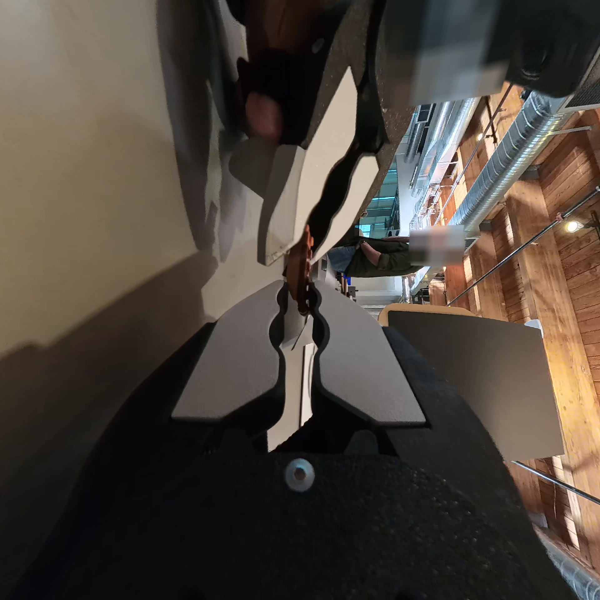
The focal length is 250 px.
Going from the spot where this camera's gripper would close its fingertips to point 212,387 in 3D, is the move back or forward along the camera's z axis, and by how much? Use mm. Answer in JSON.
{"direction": "back", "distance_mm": 73}

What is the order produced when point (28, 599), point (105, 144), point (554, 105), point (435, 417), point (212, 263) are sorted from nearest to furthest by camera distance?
point (28, 599) < point (435, 417) < point (105, 144) < point (212, 263) < point (554, 105)

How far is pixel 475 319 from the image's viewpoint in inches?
22.55

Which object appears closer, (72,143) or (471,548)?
(471,548)

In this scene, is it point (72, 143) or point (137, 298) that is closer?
point (72, 143)

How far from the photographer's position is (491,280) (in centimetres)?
440.2

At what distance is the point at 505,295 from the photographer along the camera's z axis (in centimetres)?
424.2

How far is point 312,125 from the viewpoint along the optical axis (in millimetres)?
105

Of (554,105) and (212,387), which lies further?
(554,105)

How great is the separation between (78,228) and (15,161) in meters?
0.020

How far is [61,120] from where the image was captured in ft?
0.241

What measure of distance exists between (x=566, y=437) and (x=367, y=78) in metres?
3.968

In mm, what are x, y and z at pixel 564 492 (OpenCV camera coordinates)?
(3140, 2288, 2984)

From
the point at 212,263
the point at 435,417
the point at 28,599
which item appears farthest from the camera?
the point at 212,263

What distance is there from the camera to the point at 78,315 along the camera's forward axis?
0.078 metres

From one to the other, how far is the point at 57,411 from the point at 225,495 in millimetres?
62

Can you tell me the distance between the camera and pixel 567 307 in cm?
293.5

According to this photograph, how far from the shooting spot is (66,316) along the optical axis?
0.075 m

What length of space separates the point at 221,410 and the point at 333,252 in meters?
2.224

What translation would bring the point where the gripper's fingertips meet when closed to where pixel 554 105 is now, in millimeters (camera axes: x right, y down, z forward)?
(2137, -1625, 1966)

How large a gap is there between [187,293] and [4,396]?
2.98 inches

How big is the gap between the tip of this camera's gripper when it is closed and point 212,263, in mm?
55

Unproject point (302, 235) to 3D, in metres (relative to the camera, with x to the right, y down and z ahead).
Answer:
(0.002, -0.035, 0.135)

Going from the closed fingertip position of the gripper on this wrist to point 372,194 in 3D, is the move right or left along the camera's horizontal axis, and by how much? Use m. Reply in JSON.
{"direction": "right", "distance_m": 0.050}

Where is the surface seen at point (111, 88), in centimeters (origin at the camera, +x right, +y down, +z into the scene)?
(-6.6, -7.5, 8.9)

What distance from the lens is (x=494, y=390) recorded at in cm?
53.9

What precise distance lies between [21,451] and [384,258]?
81.80 inches
